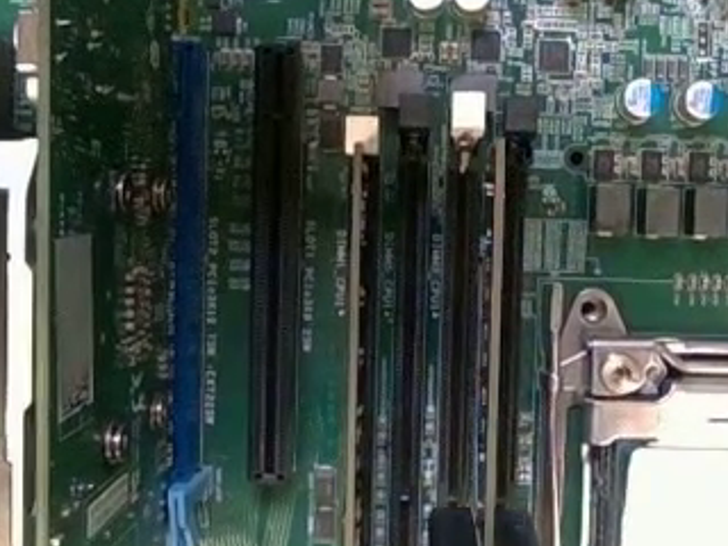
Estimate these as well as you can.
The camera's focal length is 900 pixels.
Camera distance of the single CPU socket at pixel x=722, y=492 (mm)? Digits only.
184

How far from the camera would you say the surface at x=67, y=258 is (mm)? Digits only.
129

distance the surface at x=342, y=412 and the surface at x=592, y=283
Report lengths in mm. Digits only.
60

What's the depth to the surface at x=183, y=221 (mm)? Digits only.
191

I want to know how far the surface at x=592, y=283 is from the camera. Report lengths in mm. Digits only.
189

